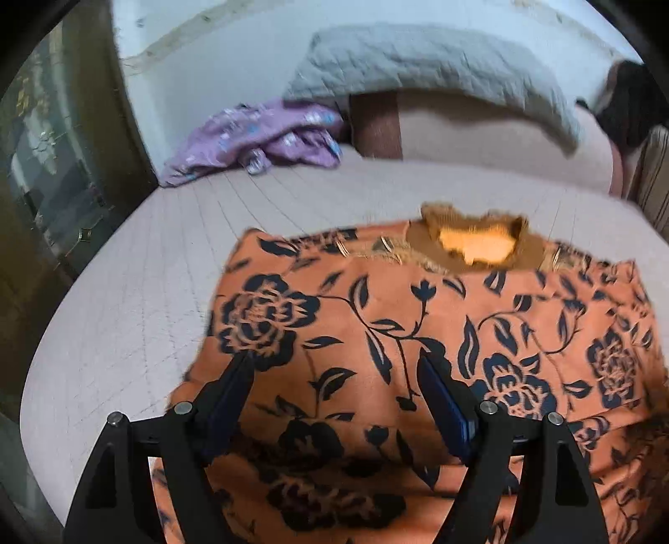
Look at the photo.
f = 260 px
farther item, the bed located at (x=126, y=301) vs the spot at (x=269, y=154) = the spot at (x=269, y=154)
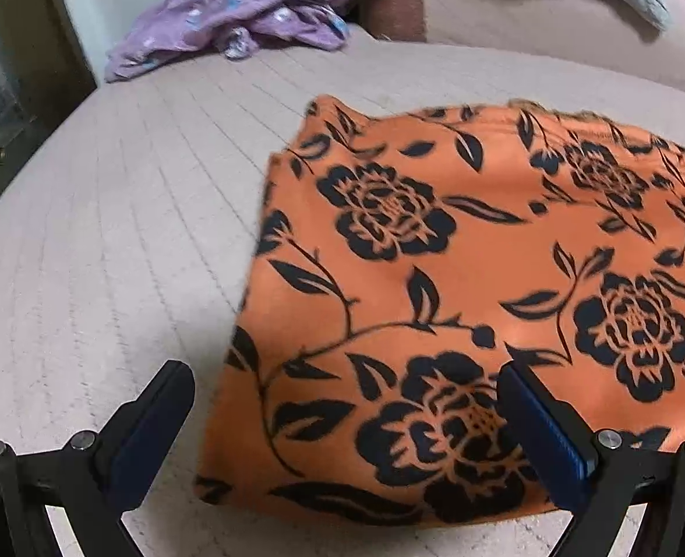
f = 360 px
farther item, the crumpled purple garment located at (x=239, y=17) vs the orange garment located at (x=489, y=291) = the crumpled purple garment
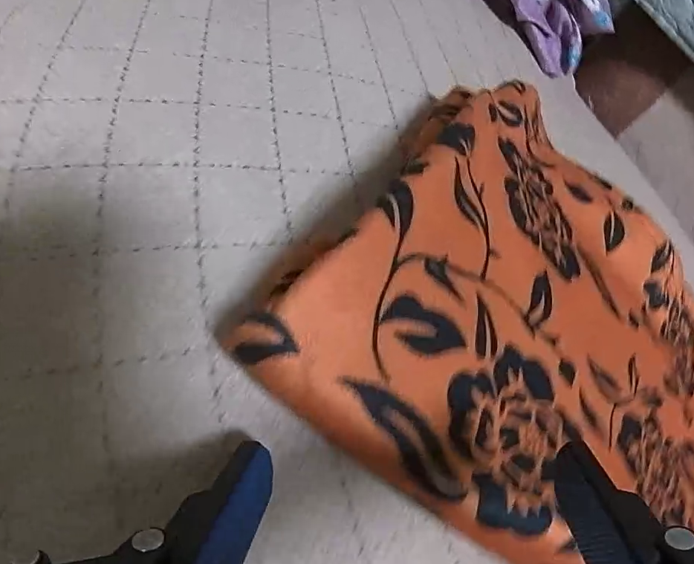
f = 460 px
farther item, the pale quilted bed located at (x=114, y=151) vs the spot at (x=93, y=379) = the pale quilted bed located at (x=114, y=151)
